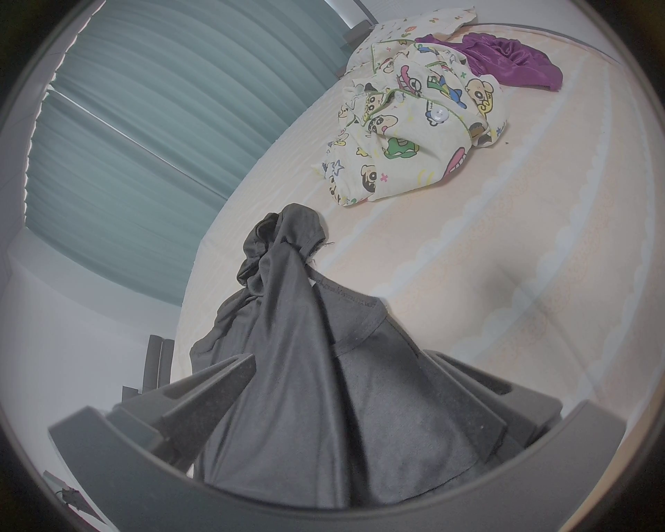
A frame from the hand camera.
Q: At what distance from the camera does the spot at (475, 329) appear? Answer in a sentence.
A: Measured from the camera, the spot at (475, 329) is 9.5 centimetres away.
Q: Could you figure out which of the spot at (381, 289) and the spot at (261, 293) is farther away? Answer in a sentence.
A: Between the spot at (261, 293) and the spot at (381, 289), the one that lies farther from the camera is the spot at (261, 293).
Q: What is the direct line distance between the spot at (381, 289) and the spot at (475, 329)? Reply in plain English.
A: Straight-line distance, the spot at (381, 289) to the spot at (475, 329): 8.0 centimetres.
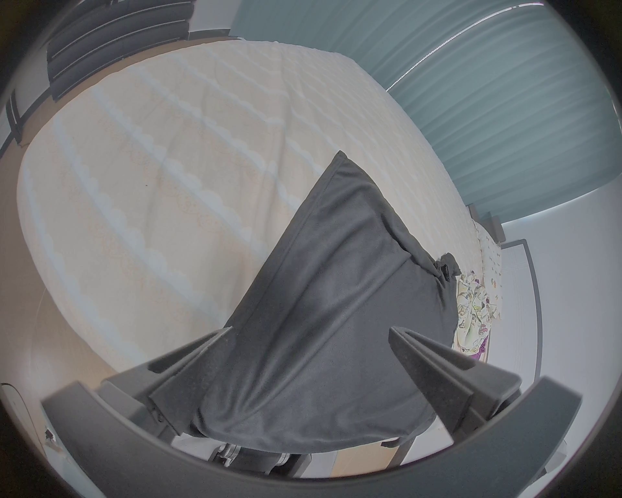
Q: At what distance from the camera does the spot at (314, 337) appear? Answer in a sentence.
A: Measured from the camera, the spot at (314, 337) is 16.3 centimetres away.
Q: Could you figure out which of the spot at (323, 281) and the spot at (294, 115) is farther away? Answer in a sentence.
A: Between the spot at (294, 115) and the spot at (323, 281), the one that lies farther from the camera is the spot at (294, 115).
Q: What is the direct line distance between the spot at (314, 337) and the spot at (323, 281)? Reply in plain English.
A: Straight-line distance, the spot at (314, 337) to the spot at (323, 281): 6.0 centimetres.
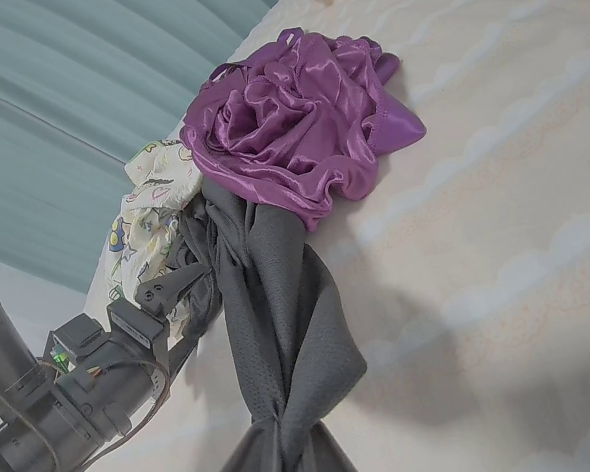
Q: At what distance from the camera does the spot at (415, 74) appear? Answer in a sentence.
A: Measured from the camera, the spot at (415, 74) is 21.4 centimetres away.
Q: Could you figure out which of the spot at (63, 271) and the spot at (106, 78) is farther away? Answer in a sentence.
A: Between the spot at (106, 78) and the spot at (63, 271), the one that lies farther from the camera is the spot at (63, 271).
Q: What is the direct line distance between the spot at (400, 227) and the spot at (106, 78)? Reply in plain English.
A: Straight-line distance, the spot at (400, 227) to the spot at (106, 78): 172.1 centimetres.
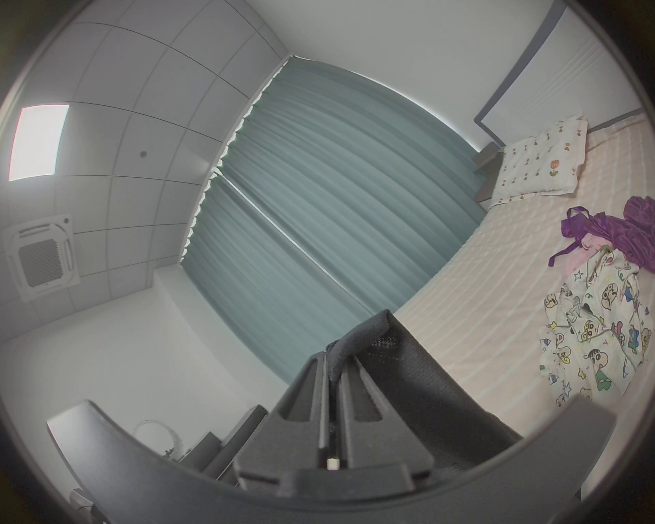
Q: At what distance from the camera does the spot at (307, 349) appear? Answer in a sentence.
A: Measured from the camera, the spot at (307, 349) is 191.3 centimetres away.
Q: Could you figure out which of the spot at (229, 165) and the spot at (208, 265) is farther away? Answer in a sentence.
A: Between the spot at (208, 265) and the spot at (229, 165), the one that lies farther from the camera is the spot at (208, 265).
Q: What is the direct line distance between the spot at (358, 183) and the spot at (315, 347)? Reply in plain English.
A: Straight-line distance, the spot at (358, 183) to the spot at (315, 347): 172.1 centimetres.
